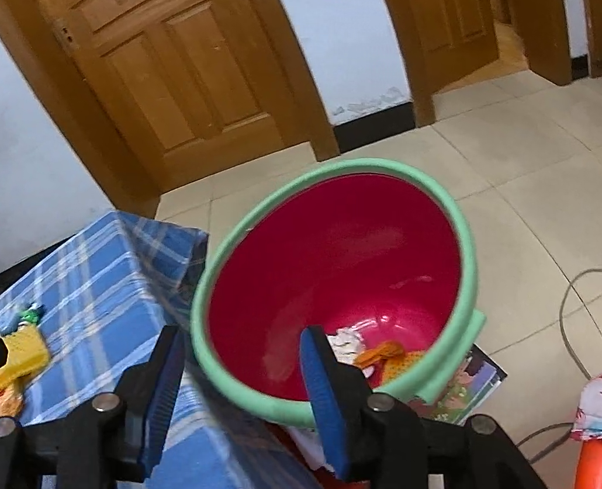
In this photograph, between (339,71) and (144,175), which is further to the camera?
(144,175)

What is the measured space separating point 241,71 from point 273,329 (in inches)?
49.33

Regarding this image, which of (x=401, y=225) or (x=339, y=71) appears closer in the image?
(x=401, y=225)

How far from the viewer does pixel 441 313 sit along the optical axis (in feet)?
1.387

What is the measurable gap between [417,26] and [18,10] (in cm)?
169.9

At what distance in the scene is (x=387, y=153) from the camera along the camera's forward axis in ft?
4.383

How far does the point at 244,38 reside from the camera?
4.128 feet

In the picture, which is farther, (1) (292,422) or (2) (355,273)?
(2) (355,273)

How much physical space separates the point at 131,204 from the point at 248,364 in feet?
4.304

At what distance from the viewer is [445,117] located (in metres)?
1.393

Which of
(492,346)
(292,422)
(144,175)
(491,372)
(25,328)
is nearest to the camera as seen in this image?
(292,422)

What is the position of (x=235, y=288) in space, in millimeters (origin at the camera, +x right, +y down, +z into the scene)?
(-66, 45, 360)

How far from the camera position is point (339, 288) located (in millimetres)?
471

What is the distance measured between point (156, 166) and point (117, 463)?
67.11 inches

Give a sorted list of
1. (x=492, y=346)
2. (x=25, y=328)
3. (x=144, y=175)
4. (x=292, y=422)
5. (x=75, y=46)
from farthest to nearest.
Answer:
(x=144, y=175)
(x=75, y=46)
(x=492, y=346)
(x=25, y=328)
(x=292, y=422)

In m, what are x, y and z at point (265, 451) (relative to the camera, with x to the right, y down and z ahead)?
(-0.022, 0.159, 0.243)

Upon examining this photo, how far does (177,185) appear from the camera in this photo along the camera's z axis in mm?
1664

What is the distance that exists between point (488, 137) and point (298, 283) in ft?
3.831

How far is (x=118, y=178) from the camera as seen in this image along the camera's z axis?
136.6 centimetres

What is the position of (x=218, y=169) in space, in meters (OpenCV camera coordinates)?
(-0.385, -0.356, 1.642)

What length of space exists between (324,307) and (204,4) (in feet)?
4.181

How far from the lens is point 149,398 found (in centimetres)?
7.7

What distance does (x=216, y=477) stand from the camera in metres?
0.170
